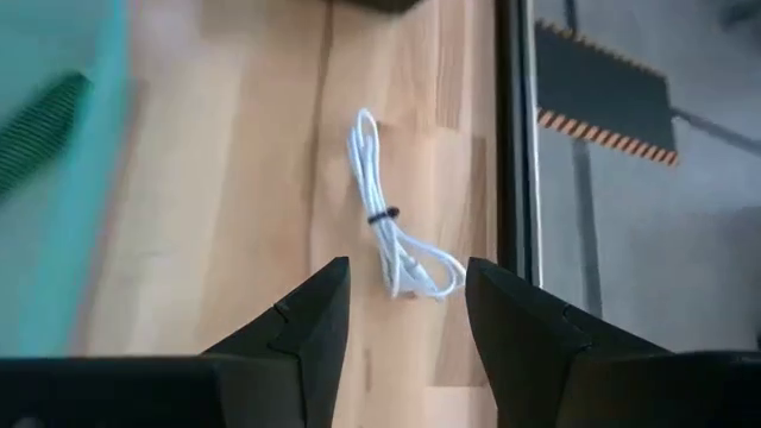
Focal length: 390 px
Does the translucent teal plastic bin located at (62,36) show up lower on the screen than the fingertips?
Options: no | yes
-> no
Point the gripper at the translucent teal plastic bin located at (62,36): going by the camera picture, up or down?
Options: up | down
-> up
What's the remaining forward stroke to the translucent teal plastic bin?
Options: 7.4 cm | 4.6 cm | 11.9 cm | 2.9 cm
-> 11.9 cm
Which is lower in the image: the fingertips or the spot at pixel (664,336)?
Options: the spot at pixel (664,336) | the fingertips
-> the spot at pixel (664,336)
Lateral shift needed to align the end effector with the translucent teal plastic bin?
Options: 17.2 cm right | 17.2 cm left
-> 17.2 cm left
